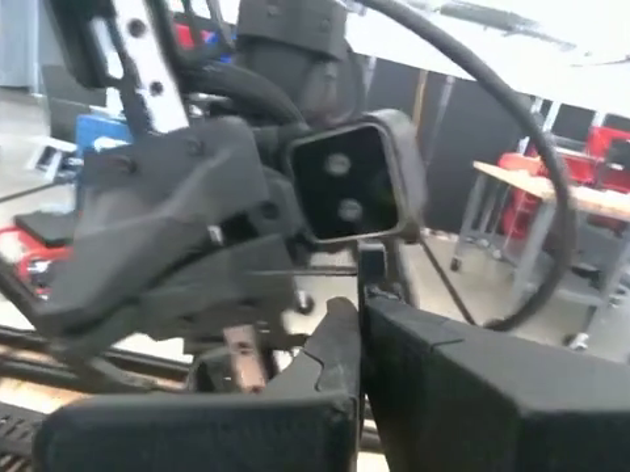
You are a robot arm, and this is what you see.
**closer one? the spot at <105, 34> / the spot at <482, 19>**
the spot at <105, 34>

**closer one? the spot at <236, 294> / the spot at <441, 198>**
the spot at <236, 294>

**closer one? the spot at <610, 38> / the spot at <402, 451>**
the spot at <402, 451>

